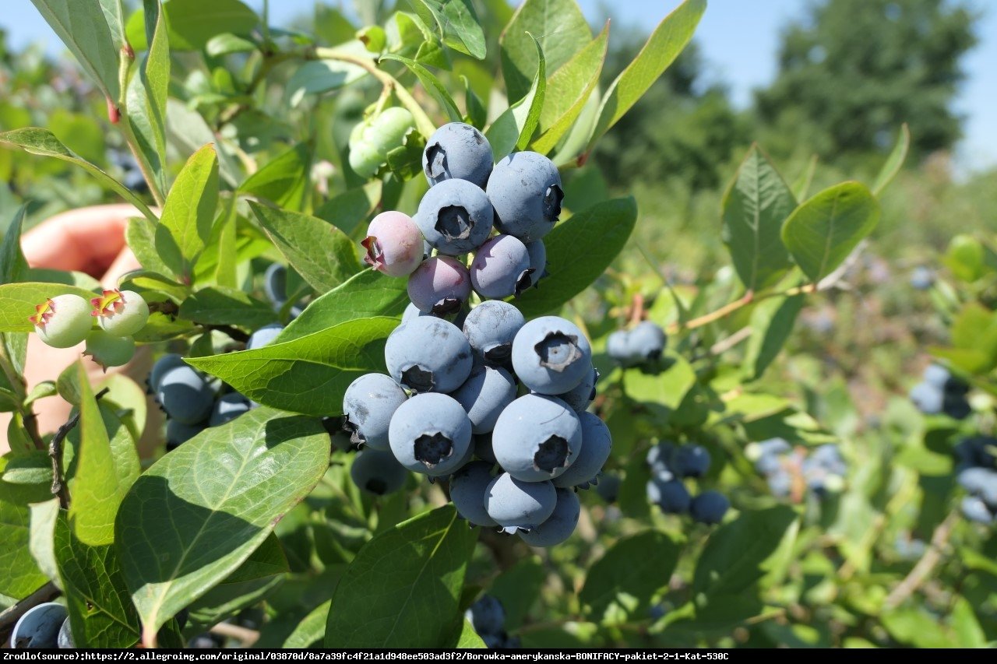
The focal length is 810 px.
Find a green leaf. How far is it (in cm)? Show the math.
Position in the image: (213, 507)
Endpoints: (130, 588), (307, 418)
Size in the image = √((307 − 130)² + (588 − 418)²) = 245 px
True size ≈ 4.4 cm
Depth = focal length × true size ÷ size in the image = 810 × 4.4 ÷ 245 = 14.5 cm
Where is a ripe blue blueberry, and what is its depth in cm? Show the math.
Position in the image: (537, 437)
Endpoints: (495, 457), (577, 419)
Size in the image = √((577 − 495)² + (457 − 419)²) = 90 px
True size ≈ 1.5 cm
Depth = focal length × true size ÷ size in the image = 810 × 1.5 ÷ 90 = 13.5 cm
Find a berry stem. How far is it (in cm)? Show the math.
Position in the image: (384, 81)
Endpoints: (319, 47), (435, 124)
Size in the image = √((435 − 319)² + (124 − 47)²) = 139 px
True size ≈ 3.1 cm
Depth = focal length × true size ÷ size in the image = 810 × 3.1 ÷ 139 = 18.1 cm
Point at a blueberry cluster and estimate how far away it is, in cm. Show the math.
Position in the image: (477, 350)
Endpoints: (456, 123), (498, 526)
Size in the image = √((498 − 456)² + (526 − 123)²) = 405 px
True size ≈ 7.1 cm
Depth = focal length × true size ÷ size in the image = 810 × 7.1 ÷ 405 = 14.2 cm
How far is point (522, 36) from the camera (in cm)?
18.2
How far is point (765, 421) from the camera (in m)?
0.251
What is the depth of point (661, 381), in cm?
22.8
